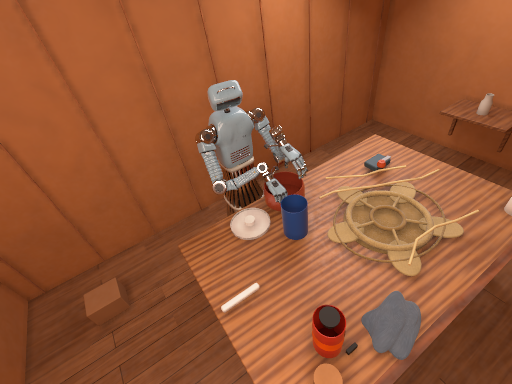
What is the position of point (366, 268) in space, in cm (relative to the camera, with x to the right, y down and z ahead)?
(57.4, 39.7, 139.4)

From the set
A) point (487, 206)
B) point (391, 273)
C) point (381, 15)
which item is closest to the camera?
point (391, 273)

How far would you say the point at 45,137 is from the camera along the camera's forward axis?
6.119 ft

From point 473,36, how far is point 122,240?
385.5 cm

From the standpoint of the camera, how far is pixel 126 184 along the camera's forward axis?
2.319 metres

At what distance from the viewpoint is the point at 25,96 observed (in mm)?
1701

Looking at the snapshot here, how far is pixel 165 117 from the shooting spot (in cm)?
221.6

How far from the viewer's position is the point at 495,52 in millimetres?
2432

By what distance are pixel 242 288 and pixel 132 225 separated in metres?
1.644

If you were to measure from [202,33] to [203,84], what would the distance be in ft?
1.234

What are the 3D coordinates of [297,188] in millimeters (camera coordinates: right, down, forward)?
(298, -25, 1924)

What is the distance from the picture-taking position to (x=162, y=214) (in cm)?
272.3

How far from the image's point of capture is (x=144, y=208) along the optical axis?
2.574 metres

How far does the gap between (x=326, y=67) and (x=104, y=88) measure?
87.07 inches

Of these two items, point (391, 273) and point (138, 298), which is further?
point (138, 298)

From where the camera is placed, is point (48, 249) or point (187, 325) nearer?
point (187, 325)

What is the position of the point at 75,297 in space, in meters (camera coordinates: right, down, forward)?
(-1.584, 0.926, 2.355)

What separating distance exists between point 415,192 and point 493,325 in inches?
39.97

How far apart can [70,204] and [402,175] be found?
2560 mm

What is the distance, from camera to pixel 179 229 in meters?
2.794

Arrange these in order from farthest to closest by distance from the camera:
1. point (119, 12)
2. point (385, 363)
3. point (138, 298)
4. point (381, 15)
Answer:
1. point (381, 15)
2. point (138, 298)
3. point (119, 12)
4. point (385, 363)

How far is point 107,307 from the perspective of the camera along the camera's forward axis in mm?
2073
